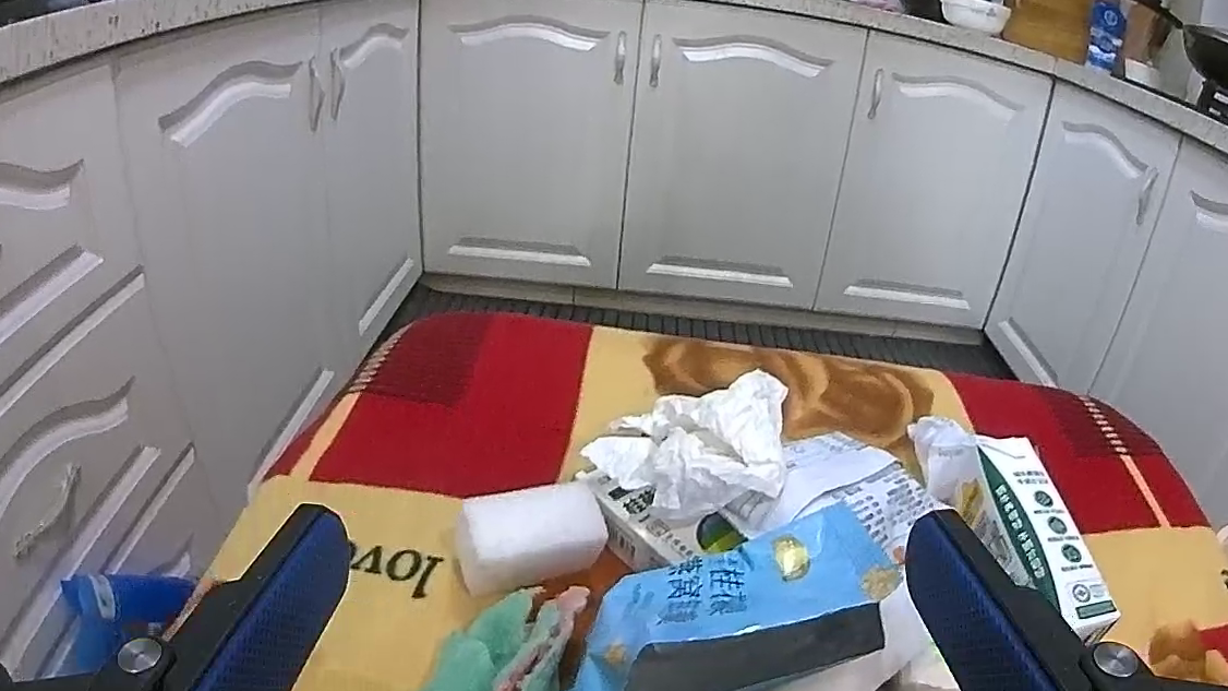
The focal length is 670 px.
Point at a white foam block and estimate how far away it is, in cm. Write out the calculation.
Location: (537, 534)
Edges: (457, 552), (605, 524)
Span in the image = √((605 − 457)² + (552 − 524)²) = 151 px
True span ≈ 6.2 cm
Depth = focal length × true span ÷ span in the image = 670 × 6.2 ÷ 151 = 27.5 cm
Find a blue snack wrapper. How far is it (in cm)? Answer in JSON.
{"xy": [700, 632], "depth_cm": 17.7}
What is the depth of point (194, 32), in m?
0.530
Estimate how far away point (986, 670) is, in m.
0.075
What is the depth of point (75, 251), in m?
0.421
